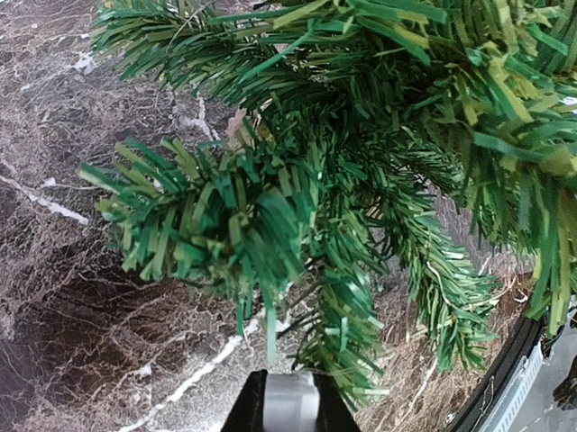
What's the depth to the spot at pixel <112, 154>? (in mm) Roughly 193 millimetres from the viewpoint.
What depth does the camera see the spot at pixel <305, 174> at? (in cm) That's 9.0 centimetres.
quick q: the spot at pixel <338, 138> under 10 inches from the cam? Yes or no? yes
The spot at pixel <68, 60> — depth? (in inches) Around 7.7 inches.
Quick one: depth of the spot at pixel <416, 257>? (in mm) That's 115 millimetres.
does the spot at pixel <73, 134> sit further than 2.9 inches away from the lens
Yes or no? yes
